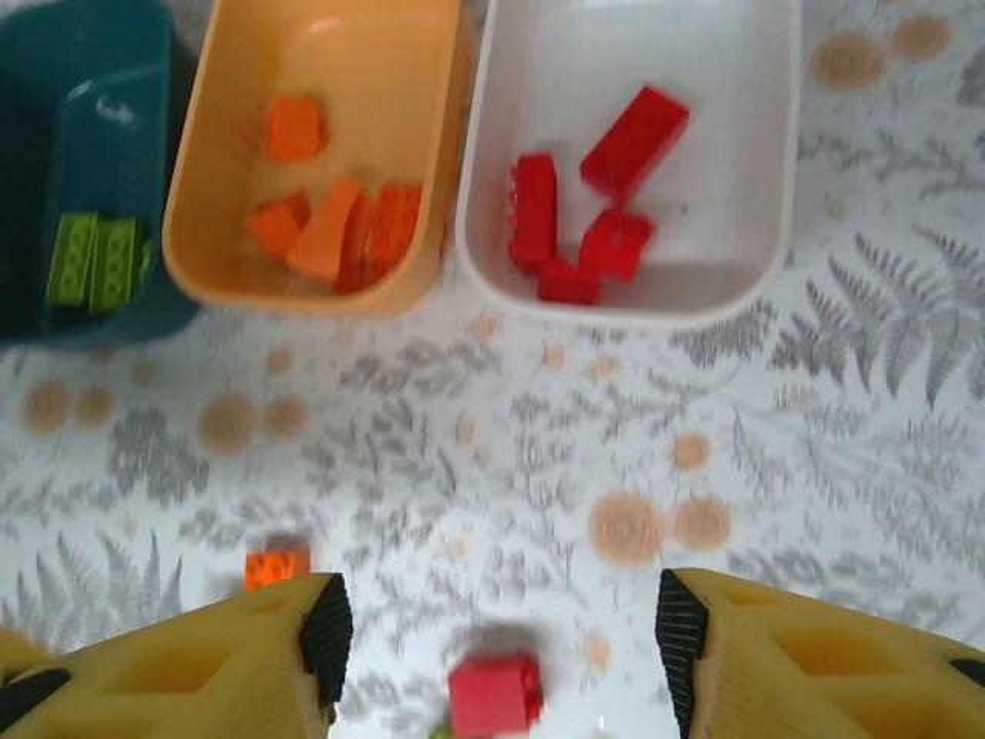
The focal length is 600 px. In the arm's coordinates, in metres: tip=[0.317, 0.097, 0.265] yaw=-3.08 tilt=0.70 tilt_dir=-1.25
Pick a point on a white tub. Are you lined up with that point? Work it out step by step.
White tub: at (562, 62)
Going straight down, the gripper lands at: (594, 534)
Gap right in the picture: about -0.004 m
Gap up in the picture: about 0.295 m
Picture right, in the arm's axes = (cos(yaw), sin(yaw)) = (cos(-3.08), sin(-3.08)) = (-0.998, -0.062)
Picture up, in the arm's axes = (-sin(yaw), cos(yaw)) = (0.062, -0.998)
Move = gap right * picture right + gap up * picture up = -0.004 * (-0.998, -0.062) + 0.295 * (0.062, -0.998) = (0.022, -0.294) m
Goal = tip + move = (0.317, 0.097) + (0.022, -0.294) = (0.339, -0.197) m
Distance to move = sqrt(0.022^2 + (-0.294)^2) = 0.295 m
Lined up (within 0.02 m)? 0.295 >= 0.02, so no
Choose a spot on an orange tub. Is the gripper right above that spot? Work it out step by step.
Orange tub: at (385, 65)
Going straight down, the gripper lands at: (594, 534)
Gap right in the picture: about -0.126 m
Gap up in the picture: about 0.314 m
Picture right, in the arm's axes = (cos(yaw), sin(yaw)) = (cos(-3.08), sin(-3.08)) = (-0.998, -0.062)
Picture up, in the arm's axes = (-sin(yaw), cos(yaw)) = (0.062, -0.998)
Move = gap right * picture right + gap up * picture up = -0.126 * (-0.998, -0.062) + 0.314 * (0.062, -0.998) = (0.145, -0.306) m
Goal = tip + move = (0.317, 0.097) + (0.145, -0.306) = (0.462, -0.209) m
Distance to move = sqrt(0.145^2 + (-0.306)^2) = 0.339 m
Lined up (within 0.02 m)? 0.339 >= 0.02, so no
